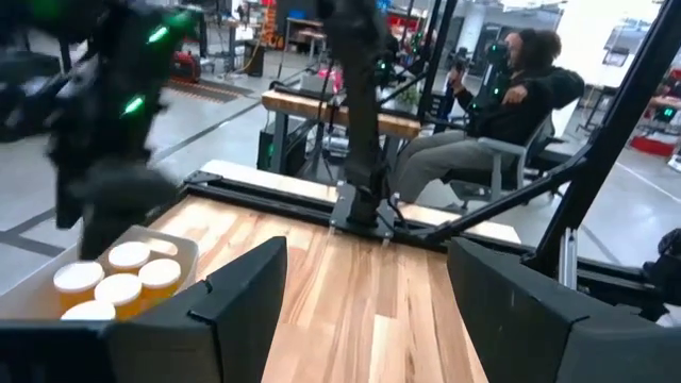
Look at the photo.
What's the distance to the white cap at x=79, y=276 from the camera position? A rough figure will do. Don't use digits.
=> Thirty-eight centimetres.
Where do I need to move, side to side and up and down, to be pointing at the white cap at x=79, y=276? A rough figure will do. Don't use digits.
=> Left by thirty-one centimetres, then down by sixteen centimetres.
